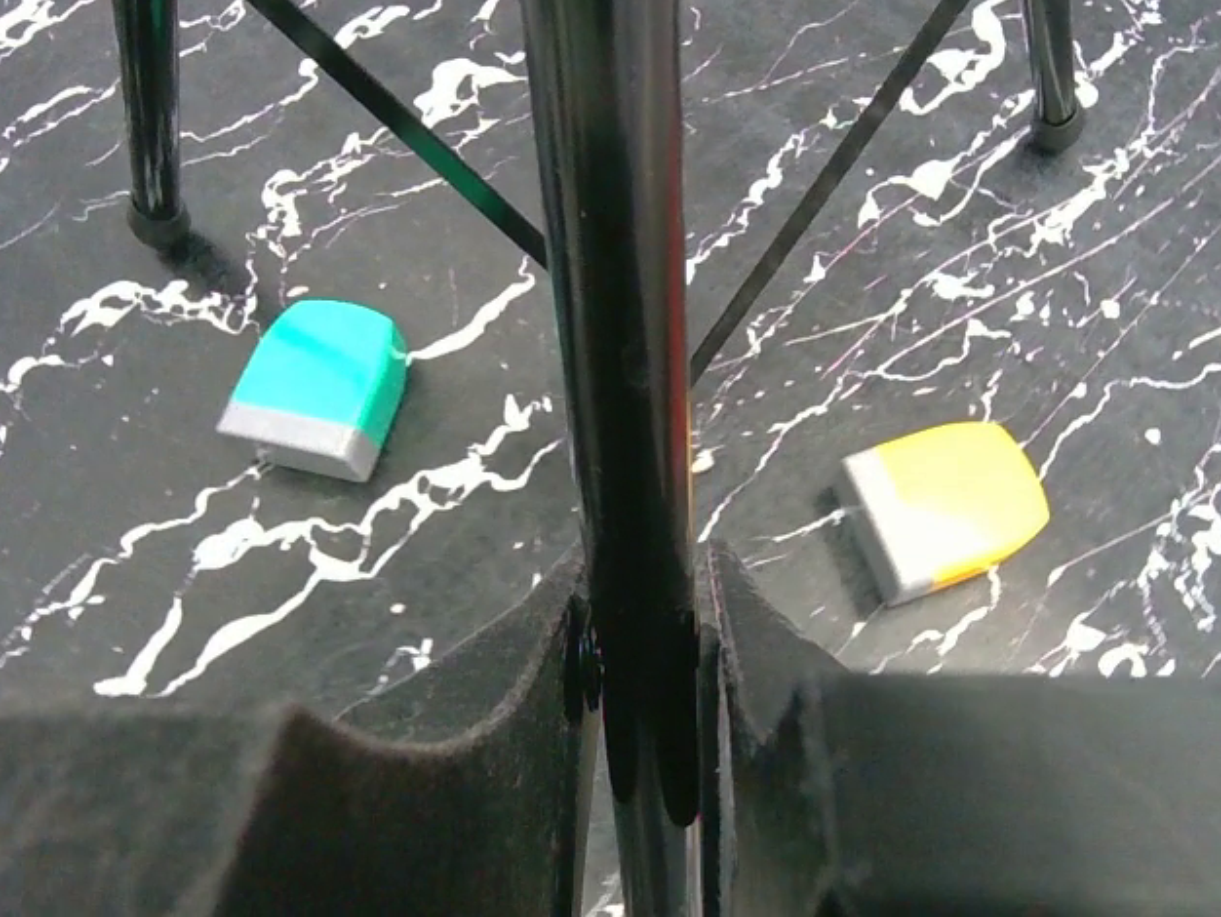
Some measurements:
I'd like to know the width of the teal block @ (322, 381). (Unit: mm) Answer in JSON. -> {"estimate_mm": 45}
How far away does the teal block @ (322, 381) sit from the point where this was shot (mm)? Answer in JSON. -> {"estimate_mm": 253}
